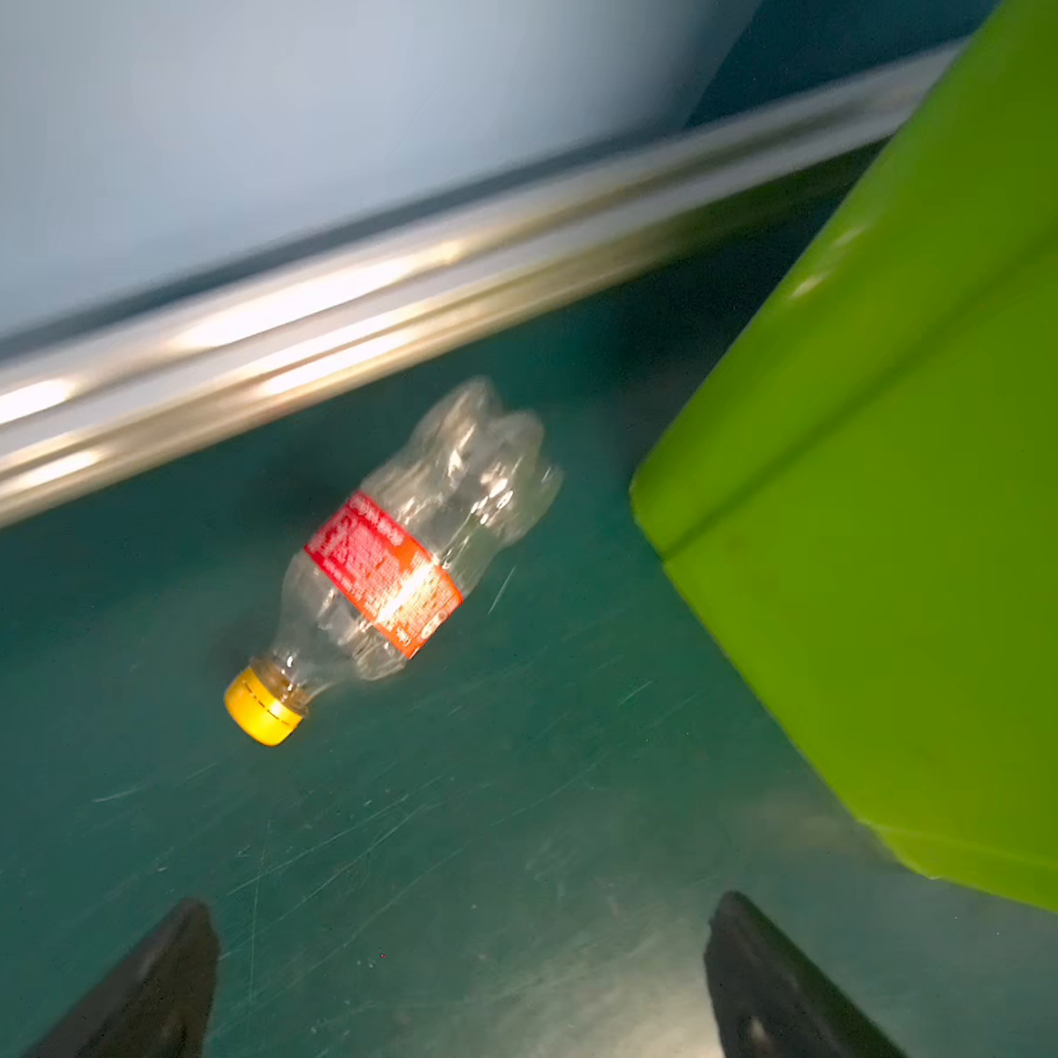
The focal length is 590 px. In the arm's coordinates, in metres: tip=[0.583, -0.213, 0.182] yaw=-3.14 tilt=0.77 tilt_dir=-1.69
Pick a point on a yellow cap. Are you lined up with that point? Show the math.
Yellow cap: at (261, 714)
Spot straight below the gripper: (412, 808)
Error right in the image ≈ -0.059 m
Error up in the image ≈ 0.035 m
Image right, in the arm's axes = (cos(yaw), sin(yaw)) = (cos(-3.14), sin(-3.14)) = (-1.000, -0.002)
Image up, in the arm's axes = (-sin(yaw), cos(yaw)) = (0.002, -1.000)
Move = error right × image right + error up × image up = -0.059 × (-1.000, -0.002) + 0.035 × (0.002, -1.000) = (0.059, -0.035) m
Target = tip + move = (0.583, -0.213) + (0.059, -0.035) = (0.642, -0.248) m
Length of the move = √(0.059² + (-0.035)²) = 0.069 m
Lined up (within 0.02 m)? 0.069 ≥ 0.02, so no
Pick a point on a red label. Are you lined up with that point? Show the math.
Red label: at (384, 570)
Spot straight below the gripper: (412, 808)
Error right in the image ≈ -0.014 m
Error up in the image ≈ 0.080 m
Image right, in the arm's axes = (cos(yaw), sin(yaw)) = (cos(-3.14), sin(-3.14)) = (-1.000, -0.002)
Image up, in the arm's axes = (-sin(yaw), cos(yaw)) = (0.002, -1.000)
Move = error right × image right + error up × image up = -0.014 × (-1.000, -0.002) + 0.080 × (0.002, -1.000) = (0.014, -0.080) m
Target = tip + move = (0.583, -0.213) + (0.014, -0.080) = (0.597, -0.293) m
Length of the move = √(0.014² + (-0.080)²) = 0.081 m
Lined up (within 0.02 m)? 0.081 ≥ 0.02, so no
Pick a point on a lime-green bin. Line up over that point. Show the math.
Lime-green bin: at (978, 487)
Spot straight below the gripper: (412, 808)
Error right in the image ≈ 0.128 m
Error up in the image ≈ 0.078 m
Image right, in the arm's axes = (cos(yaw), sin(yaw)) = (cos(-3.14), sin(-3.14)) = (-1.000, -0.002)
Image up, in the arm's axes = (-sin(yaw), cos(yaw)) = (0.002, -1.000)
Move = error right × image right + error up × image up = 0.128 × (-1.000, -0.002) + 0.078 × (0.002, -1.000) = (-0.128, -0.078) m
Target = tip + move = (0.583, -0.213) + (-0.128, -0.078) = (0.455, -0.291) m
Length of the move = √((-0.128)² + (-0.078)²) = 0.150 m
Already lined up (within 0.02 m)? 0.150 ≥ 0.02, so no
